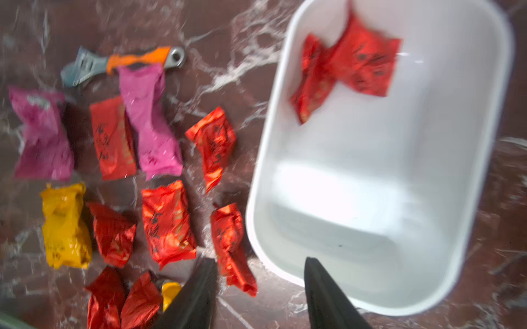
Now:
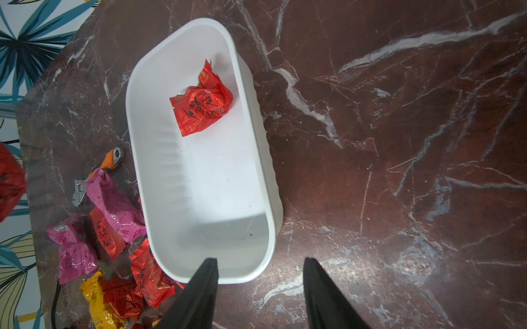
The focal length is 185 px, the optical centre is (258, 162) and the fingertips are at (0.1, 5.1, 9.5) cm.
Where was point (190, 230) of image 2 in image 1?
[265, 207]
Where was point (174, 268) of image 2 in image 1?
[262, 244]
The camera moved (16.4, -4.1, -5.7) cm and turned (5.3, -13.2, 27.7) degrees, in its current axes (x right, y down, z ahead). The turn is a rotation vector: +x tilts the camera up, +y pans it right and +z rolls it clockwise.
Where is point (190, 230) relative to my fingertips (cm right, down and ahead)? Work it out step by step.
Same point in image 1: (265, 207)
Lens distortion: small
Corrected for the turn = (265, 207) rotated by (-5.3, 13.2, -27.7) degrees = (334, 208)
Disparity in x = 334 - 190 = 144 px
Pixels from centre = 334 - 258 = 76 px
Depth = (focal length * move right - pixels from centre * move ahead) / disparity = (185 * 16.4 - 76 * (-5.7)) / 144 = (3034 - (-433.2)) / 144 = 3467.2 / 144 = 24.1 cm
Right of the camera ~ -8.8 cm
Down from the camera ~ 8.3 cm
From the fingertips = (right, down, depth) - fingertips = (-8.8, 8.3, 24.1) - (0.1, 5.1, 9.5) = (-8.9, 3.2, 14.6) cm
Would closing now pinch that exact spot? no
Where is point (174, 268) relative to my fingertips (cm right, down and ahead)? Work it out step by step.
Same point in image 1: (262, 244)
Lens distortion: small
Corrected for the turn = (262, 244) rotated by (-5.3, 13.2, -27.7) degrees = (352, 247)
Disparity in x = 352 - 174 = 178 px
Pixels from centre = 352 - 258 = 94 px
Depth = (focal length * move right - pixels from centre * move ahead) / disparity = (185 * 16.4 - 94 * (-5.7)) / 178 = (3034 - (-535.8)) / 178 = 3569.8 / 178 = 20.1 cm
Right of the camera ~ -9.2 cm
Down from the camera ~ 10.7 cm
From the fingertips = (right, down, depth) - fingertips = (-9.2, 10.7, 20.1) - (0.1, 5.1, 9.5) = (-9.3, 5.6, 10.6) cm
Would closing now pinch that exact spot? no
